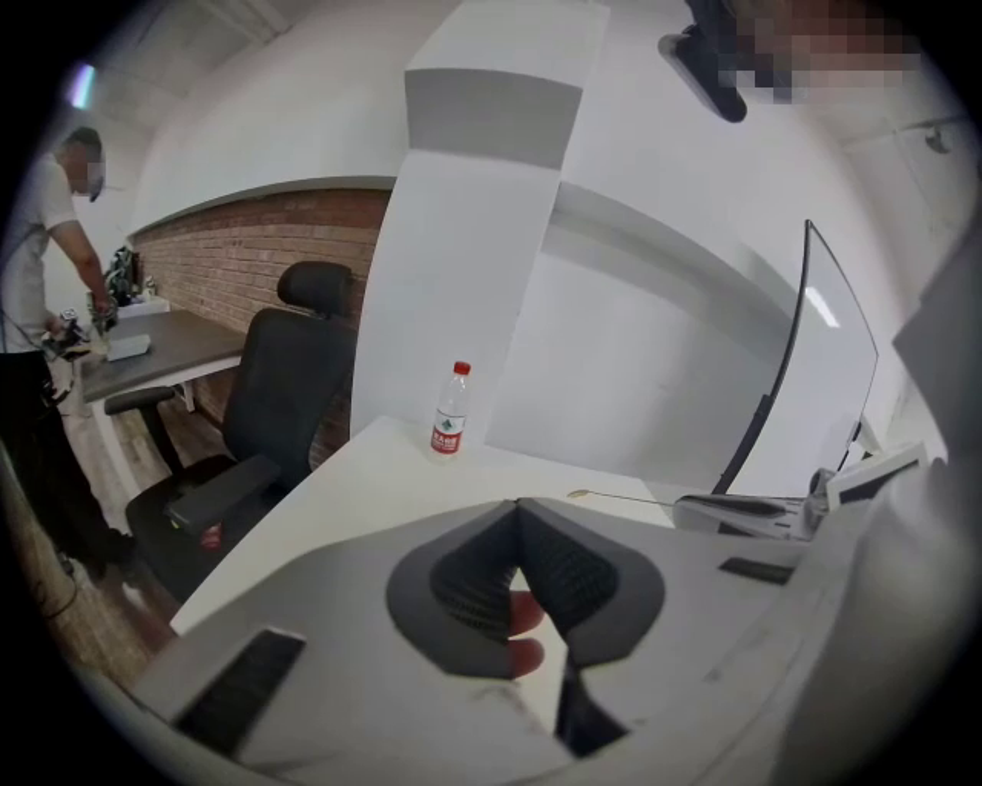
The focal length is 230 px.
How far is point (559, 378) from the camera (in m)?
0.73
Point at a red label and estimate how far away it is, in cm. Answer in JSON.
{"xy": [445, 442], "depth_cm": 45.0}
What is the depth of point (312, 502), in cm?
27.6
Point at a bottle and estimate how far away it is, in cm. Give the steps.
Pixel: (451, 410)
Opposite edges: (442, 457), (461, 363)
Size in the image = √((461 − 442)² + (457 − 363)²) = 96 px
Real size ≈ 19.4 cm
Depth = focal length × real size ÷ size in the image = 230 × 19.4 ÷ 96 = 46.5 cm
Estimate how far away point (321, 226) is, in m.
0.64
